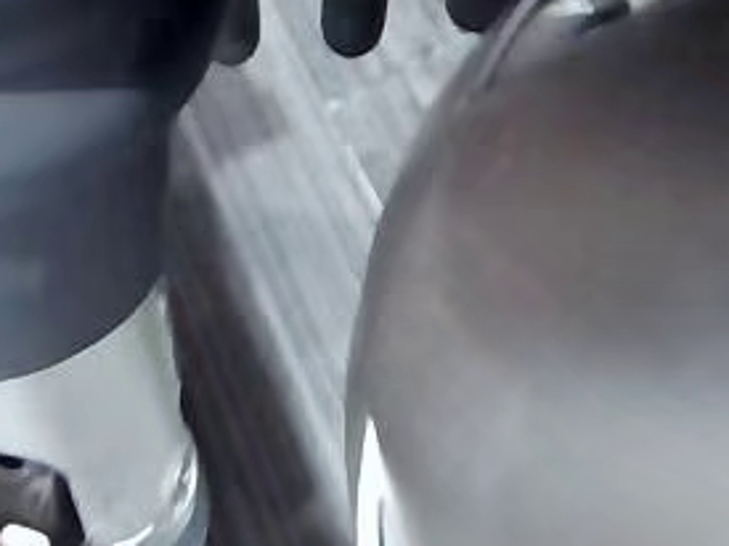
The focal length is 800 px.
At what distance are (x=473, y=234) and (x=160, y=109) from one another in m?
0.037

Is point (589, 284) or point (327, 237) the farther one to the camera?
point (327, 237)

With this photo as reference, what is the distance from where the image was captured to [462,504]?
83 mm

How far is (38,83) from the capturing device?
0.189 ft

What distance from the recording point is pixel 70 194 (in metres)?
0.066

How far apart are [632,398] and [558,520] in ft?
0.043

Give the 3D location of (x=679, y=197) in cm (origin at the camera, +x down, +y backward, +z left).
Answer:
(-0.6, -7.0, -2.6)

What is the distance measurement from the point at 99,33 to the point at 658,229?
0.048 metres

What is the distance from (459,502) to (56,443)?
47mm

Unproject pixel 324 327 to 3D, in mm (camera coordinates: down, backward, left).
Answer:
(45, -678, 34)

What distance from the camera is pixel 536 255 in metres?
0.080

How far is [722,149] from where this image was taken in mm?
69

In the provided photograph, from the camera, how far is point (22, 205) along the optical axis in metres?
0.064

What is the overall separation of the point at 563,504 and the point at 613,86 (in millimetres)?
39

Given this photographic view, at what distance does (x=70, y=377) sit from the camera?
87 mm

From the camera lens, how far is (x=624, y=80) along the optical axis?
79 millimetres

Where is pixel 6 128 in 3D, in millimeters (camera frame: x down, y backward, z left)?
(-11, -59, 28)

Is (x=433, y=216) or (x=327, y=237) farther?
(x=327, y=237)

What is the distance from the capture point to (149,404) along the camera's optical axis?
103mm
